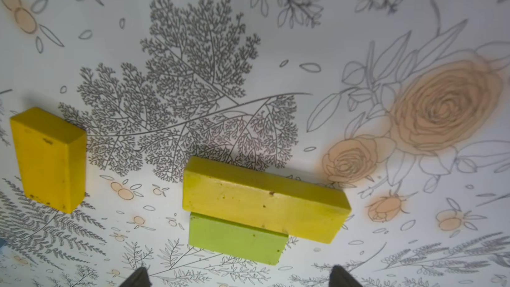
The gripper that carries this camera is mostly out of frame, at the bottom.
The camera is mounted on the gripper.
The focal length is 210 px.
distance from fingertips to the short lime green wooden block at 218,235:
38 mm
